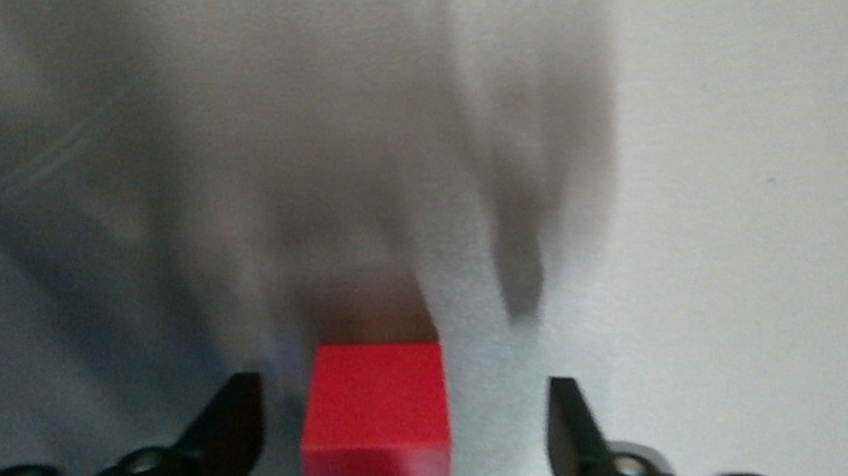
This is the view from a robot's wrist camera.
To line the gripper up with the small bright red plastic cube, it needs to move 0.004 m to the left.
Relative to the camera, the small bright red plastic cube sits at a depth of 0.128 m.
